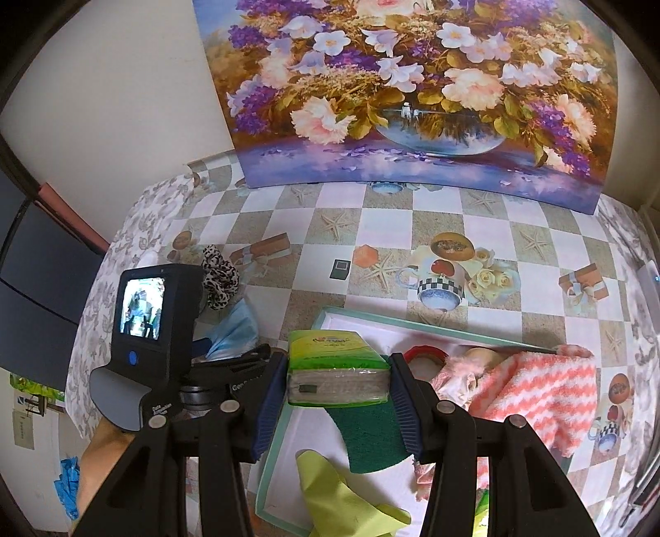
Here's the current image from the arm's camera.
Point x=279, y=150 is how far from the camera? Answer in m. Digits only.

0.331

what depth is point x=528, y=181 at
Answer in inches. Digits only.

9.9

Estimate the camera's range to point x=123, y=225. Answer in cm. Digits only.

51.6

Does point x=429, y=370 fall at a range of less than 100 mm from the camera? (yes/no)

No.

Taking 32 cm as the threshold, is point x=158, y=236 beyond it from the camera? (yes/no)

Yes.

